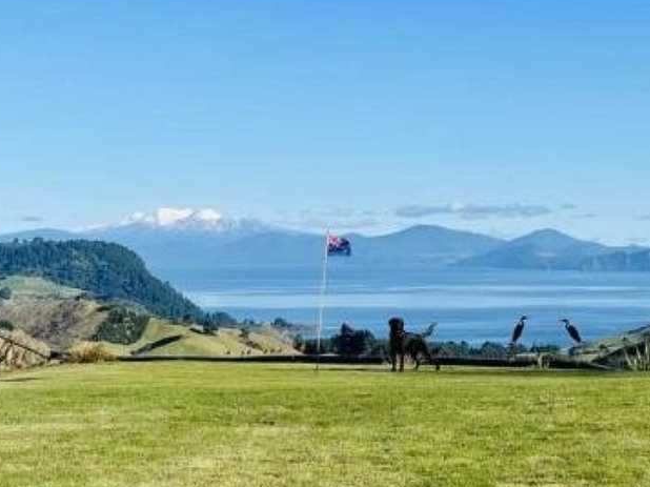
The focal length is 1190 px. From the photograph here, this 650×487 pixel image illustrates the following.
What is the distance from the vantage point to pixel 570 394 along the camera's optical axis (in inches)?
843

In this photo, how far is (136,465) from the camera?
14793mm

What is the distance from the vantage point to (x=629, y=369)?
37688 mm

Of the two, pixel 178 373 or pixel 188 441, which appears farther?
pixel 178 373

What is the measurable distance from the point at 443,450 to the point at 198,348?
4917cm

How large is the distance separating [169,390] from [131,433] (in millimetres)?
6830

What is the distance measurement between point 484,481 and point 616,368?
28364 mm

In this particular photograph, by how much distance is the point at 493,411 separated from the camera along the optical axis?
19.2 meters

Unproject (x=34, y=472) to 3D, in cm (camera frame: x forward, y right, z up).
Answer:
(1441, -346, -273)

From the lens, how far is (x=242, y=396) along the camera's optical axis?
74.7 feet

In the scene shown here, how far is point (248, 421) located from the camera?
18887 millimetres

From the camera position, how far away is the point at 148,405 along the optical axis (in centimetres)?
2107

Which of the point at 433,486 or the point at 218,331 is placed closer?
the point at 433,486

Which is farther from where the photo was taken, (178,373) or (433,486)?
(178,373)

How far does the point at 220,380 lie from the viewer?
95.9 ft

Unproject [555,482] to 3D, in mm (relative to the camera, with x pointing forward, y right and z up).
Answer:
(13078, 2539, -2627)

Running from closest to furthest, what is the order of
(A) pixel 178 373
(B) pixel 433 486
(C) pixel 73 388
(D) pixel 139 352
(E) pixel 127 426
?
(B) pixel 433 486
(E) pixel 127 426
(C) pixel 73 388
(A) pixel 178 373
(D) pixel 139 352

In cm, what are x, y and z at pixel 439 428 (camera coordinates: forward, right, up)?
(1737, 166, -270)

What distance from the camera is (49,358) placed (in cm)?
3843

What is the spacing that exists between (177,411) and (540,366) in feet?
65.1

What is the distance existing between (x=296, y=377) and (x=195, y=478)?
53.7ft

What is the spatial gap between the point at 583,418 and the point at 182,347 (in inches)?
1849

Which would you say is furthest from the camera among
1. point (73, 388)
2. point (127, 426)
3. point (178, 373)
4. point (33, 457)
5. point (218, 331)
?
point (218, 331)
